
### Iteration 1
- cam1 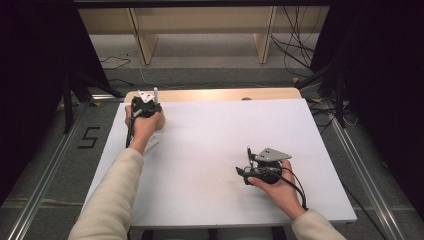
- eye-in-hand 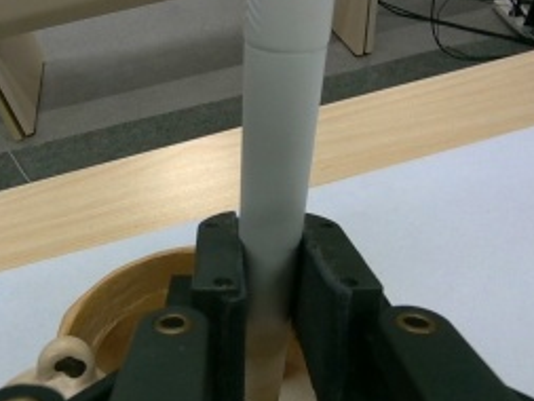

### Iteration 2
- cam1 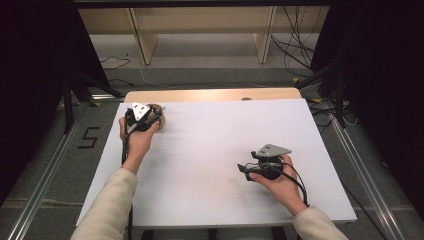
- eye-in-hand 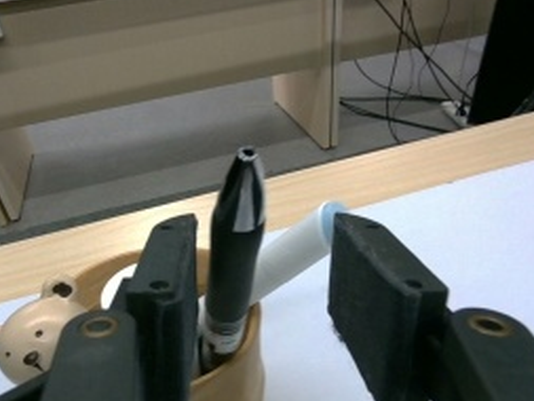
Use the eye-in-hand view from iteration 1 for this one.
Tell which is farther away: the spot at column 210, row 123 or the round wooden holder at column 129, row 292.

spot at column 210, row 123

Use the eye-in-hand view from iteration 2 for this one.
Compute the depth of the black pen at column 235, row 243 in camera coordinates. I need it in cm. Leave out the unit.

9.0

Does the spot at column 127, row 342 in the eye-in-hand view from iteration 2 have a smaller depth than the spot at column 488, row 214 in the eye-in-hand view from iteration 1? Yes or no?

Yes.

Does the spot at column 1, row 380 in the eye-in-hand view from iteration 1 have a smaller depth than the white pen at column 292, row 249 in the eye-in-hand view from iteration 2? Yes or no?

No.

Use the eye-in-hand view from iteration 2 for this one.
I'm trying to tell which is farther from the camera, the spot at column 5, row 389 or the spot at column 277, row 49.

spot at column 277, row 49

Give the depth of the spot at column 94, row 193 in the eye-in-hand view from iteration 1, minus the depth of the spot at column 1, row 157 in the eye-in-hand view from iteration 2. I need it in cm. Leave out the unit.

-124.2

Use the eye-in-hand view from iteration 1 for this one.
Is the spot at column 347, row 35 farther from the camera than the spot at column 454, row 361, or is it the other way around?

spot at column 347, row 35

